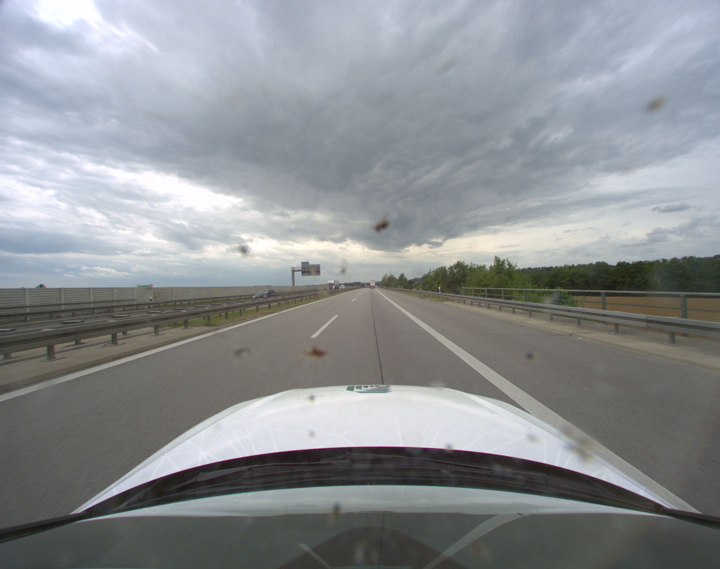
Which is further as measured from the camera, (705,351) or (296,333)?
(296,333)

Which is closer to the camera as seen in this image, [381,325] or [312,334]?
[312,334]

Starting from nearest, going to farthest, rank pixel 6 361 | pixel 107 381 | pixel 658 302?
pixel 107 381
pixel 6 361
pixel 658 302

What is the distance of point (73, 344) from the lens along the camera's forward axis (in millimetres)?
6835

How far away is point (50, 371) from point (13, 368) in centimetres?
87

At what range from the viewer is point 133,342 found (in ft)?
23.1

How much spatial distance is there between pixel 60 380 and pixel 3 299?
21212mm

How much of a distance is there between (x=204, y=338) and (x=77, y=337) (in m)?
2.60

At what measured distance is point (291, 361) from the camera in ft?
17.9

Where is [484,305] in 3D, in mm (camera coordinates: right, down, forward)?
(7555, 1438, 17091)

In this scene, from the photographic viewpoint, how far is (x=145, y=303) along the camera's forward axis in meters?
25.7

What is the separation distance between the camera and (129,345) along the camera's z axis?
662cm

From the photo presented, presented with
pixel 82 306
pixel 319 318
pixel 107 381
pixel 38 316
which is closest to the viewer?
pixel 107 381

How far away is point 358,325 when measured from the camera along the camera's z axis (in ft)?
33.2

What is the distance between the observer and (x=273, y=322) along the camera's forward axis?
36.8ft

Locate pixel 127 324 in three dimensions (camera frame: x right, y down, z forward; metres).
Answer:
(-6.01, 1.04, 6.81)

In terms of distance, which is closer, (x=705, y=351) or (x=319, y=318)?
(x=705, y=351)

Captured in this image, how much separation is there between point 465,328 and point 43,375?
394 inches

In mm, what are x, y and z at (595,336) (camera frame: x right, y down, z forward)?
(6204, 1417, 7261)

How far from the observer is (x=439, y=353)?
19.2 ft

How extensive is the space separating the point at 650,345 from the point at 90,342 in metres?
13.6

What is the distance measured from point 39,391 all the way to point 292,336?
4.89 m

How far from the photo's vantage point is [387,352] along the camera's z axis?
599 cm
